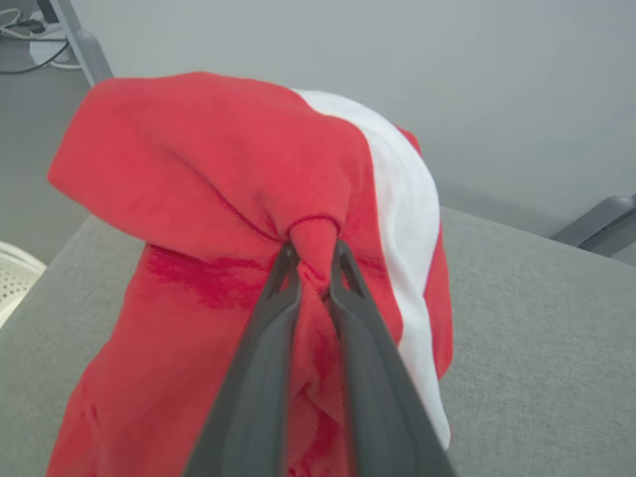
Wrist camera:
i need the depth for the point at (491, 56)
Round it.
15 in
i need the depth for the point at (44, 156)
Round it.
28 in
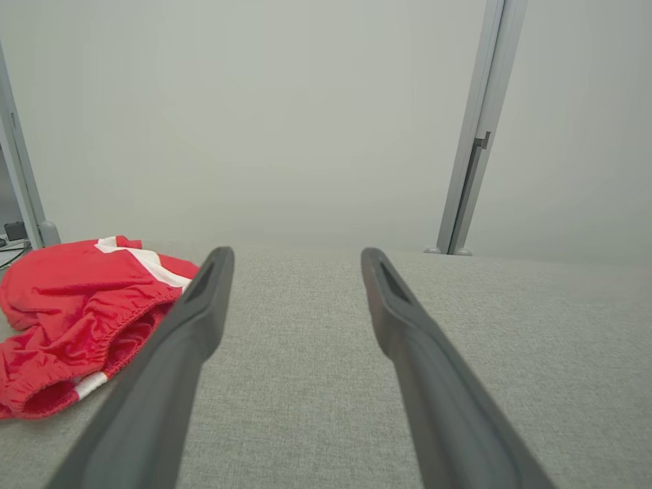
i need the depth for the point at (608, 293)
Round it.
16 in
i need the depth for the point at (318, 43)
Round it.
24 in
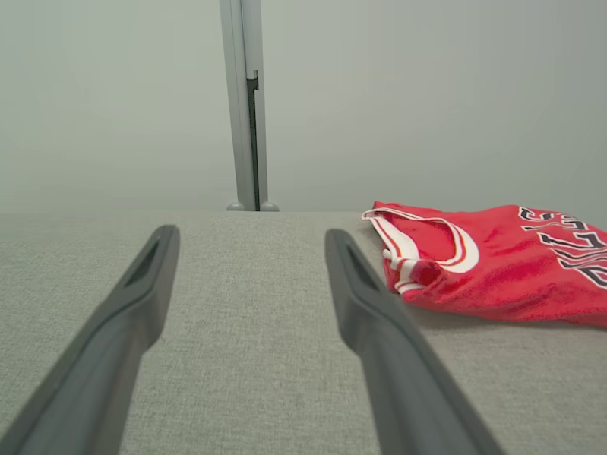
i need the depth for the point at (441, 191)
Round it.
29 in
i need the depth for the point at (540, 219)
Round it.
16 in
